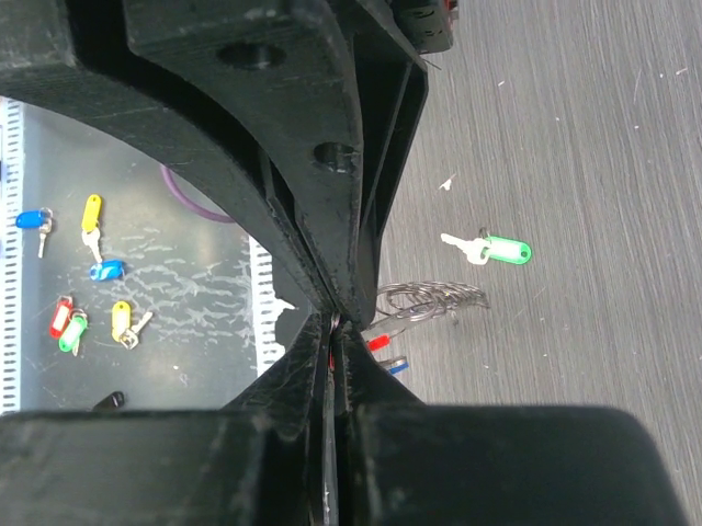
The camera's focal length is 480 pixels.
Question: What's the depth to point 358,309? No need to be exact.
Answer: 14 cm from the camera.

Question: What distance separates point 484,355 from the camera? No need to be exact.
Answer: 47 cm from the camera.

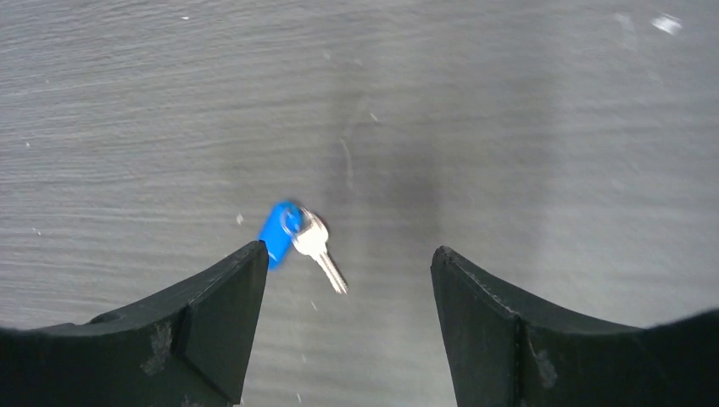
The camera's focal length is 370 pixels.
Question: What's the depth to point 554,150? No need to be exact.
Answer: 20 cm from the camera.

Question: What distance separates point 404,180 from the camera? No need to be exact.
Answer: 22 cm from the camera.

